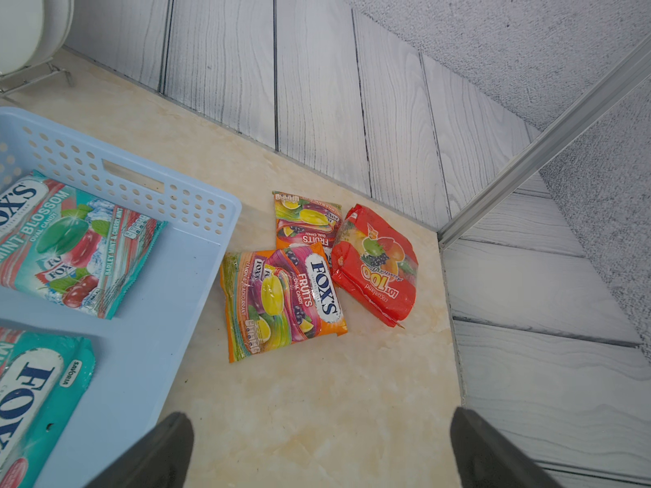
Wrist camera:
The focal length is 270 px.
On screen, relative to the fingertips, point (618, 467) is lower.
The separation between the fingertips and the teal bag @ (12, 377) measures 29 cm.
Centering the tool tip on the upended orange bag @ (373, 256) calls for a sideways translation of 7 cm right.
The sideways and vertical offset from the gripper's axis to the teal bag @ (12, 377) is 25 cm left and 9 cm down.
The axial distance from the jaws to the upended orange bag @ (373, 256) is 31 cm.
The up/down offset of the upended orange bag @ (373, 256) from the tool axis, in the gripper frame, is 10 cm down.
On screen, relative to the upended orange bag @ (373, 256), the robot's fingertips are lower.
